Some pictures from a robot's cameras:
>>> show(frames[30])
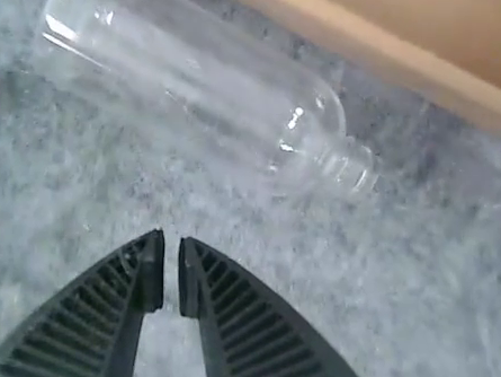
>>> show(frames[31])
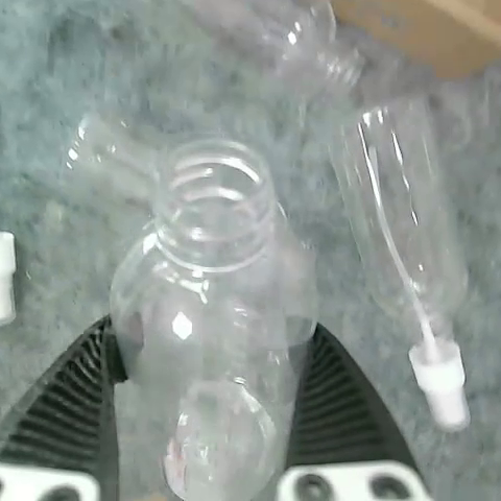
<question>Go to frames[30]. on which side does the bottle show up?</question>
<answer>left</answer>
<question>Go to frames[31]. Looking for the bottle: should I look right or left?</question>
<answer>right</answer>
